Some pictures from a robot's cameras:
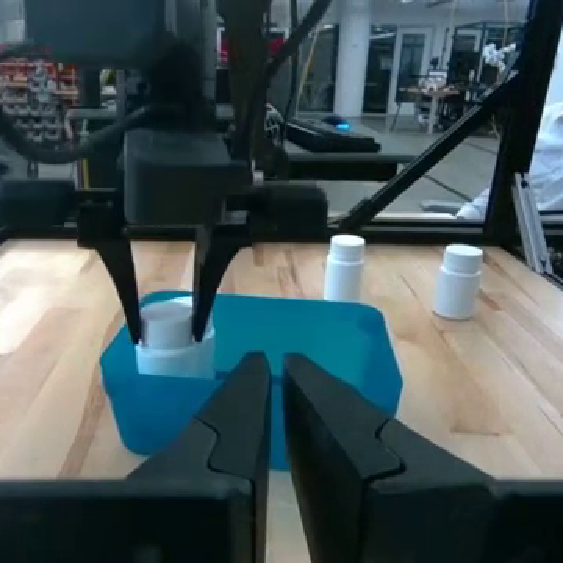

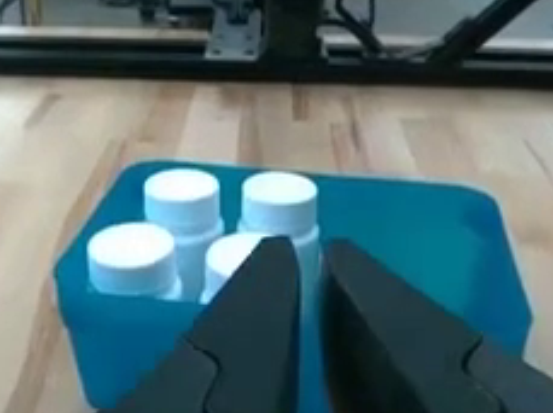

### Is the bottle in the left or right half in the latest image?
left

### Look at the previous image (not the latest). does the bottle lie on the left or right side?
right

